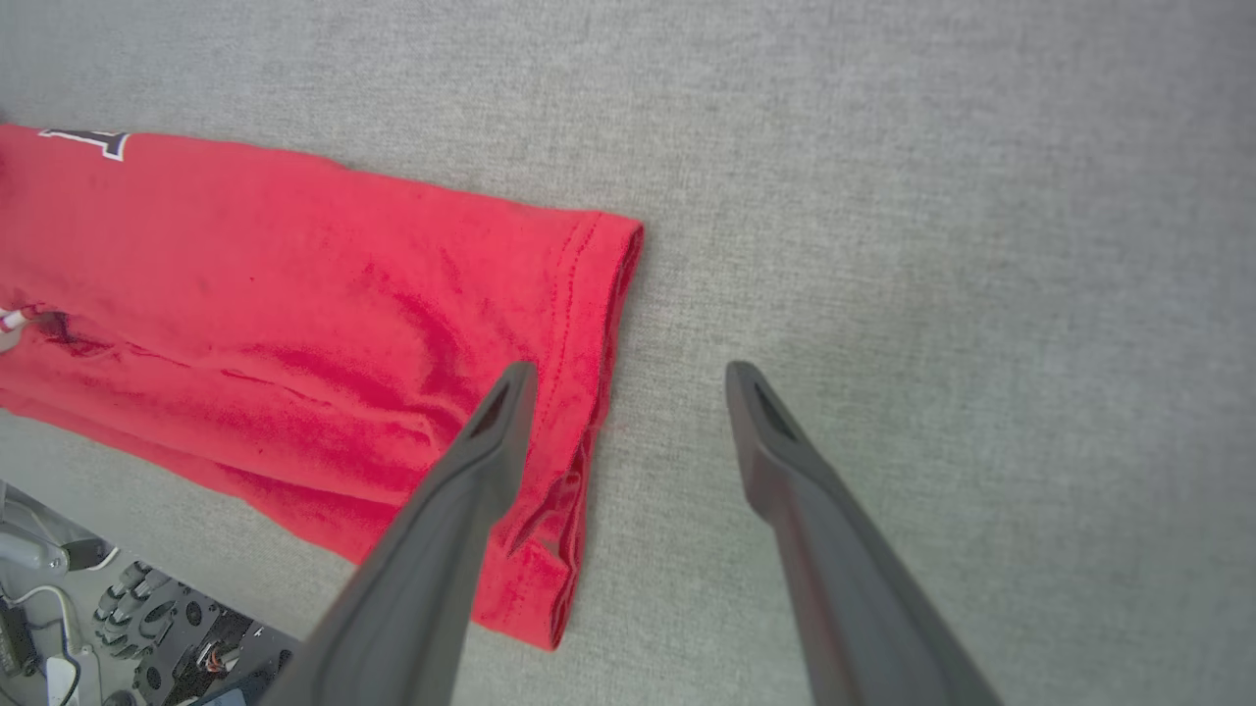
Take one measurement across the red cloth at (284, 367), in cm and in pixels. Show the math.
Real size ≈ 13.4 cm
Edges: (257, 508), (326, 160)
Size in pixels = sqrt((326 - 257)^2 + (508 - 160)^2) = 355 px
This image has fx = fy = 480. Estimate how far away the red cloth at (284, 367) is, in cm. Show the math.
Depth = focal length * real size / size in pixels = 480 * 13.4 / 355 = 18.1 cm
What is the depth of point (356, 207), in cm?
16.6
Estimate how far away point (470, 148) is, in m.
0.16
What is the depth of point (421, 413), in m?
0.16
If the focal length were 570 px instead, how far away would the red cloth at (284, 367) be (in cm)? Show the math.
Depth = focal length * real size / size in pixels = 570 * 13.4 / 355 = 21.5 cm
